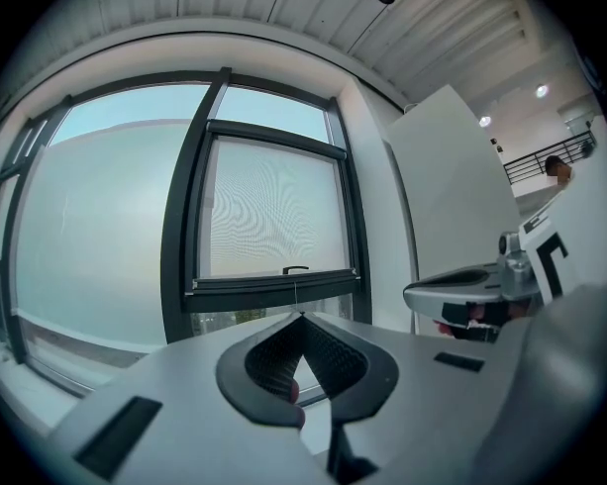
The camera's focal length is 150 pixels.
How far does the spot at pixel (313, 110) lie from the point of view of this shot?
roughly 104 cm
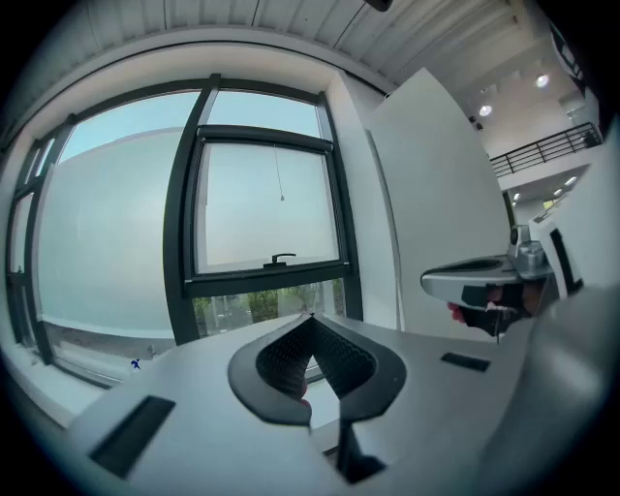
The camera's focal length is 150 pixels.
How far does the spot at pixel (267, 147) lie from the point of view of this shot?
roughly 80 cm
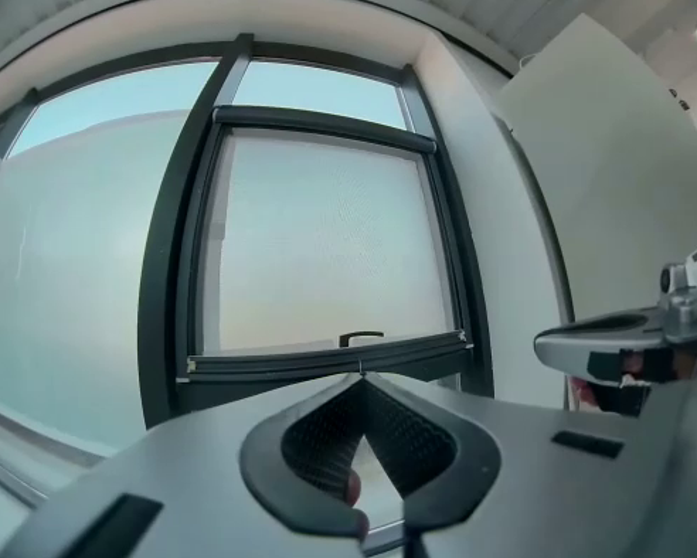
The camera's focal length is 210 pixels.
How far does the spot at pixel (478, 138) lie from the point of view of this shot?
roughly 60 cm
